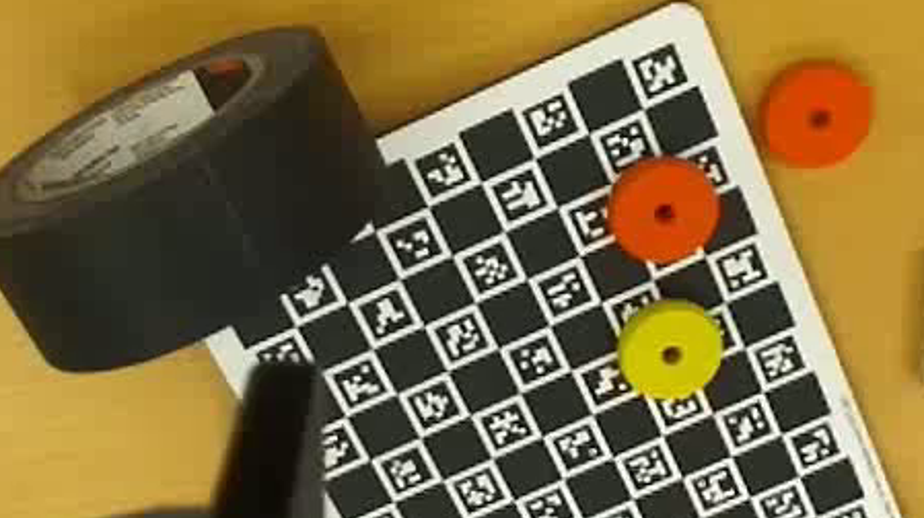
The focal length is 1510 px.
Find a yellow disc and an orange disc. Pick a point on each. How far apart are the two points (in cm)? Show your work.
Yellow disc: pixel (673, 342), depth ≈ 53.7 cm
Orange disc: pixel (663, 208), depth ≈ 51.9 cm
Difference across the image ≈ 4.8 cm
Depth difference = 53.7 - 51.9 = 1.8 cm
Total distance = √(difference across the image² + depth difference²) = √(4.8² + 1.8²) = 5.1 cm
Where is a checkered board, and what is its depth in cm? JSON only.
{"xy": [536, 492], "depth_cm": 55.8}
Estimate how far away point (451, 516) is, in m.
0.559
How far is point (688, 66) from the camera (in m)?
0.504
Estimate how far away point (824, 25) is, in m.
0.505
